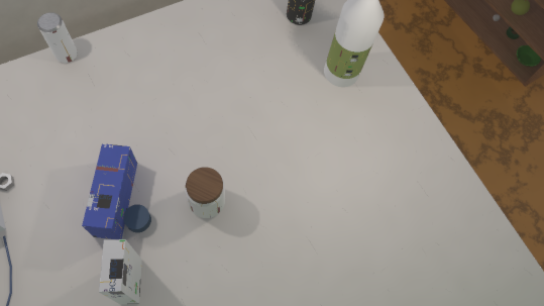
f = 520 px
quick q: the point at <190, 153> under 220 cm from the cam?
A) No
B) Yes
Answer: B) Yes
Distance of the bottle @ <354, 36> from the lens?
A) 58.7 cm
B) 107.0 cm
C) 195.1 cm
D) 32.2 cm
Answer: B) 107.0 cm
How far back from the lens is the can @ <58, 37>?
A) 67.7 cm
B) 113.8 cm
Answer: B) 113.8 cm
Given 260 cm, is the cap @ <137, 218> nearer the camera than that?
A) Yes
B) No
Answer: A) Yes
